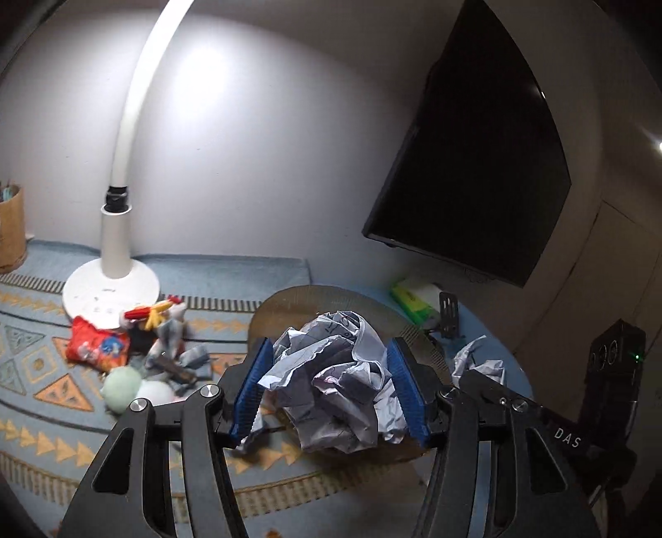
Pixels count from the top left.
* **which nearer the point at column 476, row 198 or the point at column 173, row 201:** The point at column 173, row 201
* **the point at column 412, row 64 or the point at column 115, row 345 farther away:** The point at column 412, row 64
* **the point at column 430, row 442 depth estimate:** 2.5 in
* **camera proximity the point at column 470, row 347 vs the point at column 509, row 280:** The point at column 470, row 347
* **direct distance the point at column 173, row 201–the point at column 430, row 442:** 16.5 in
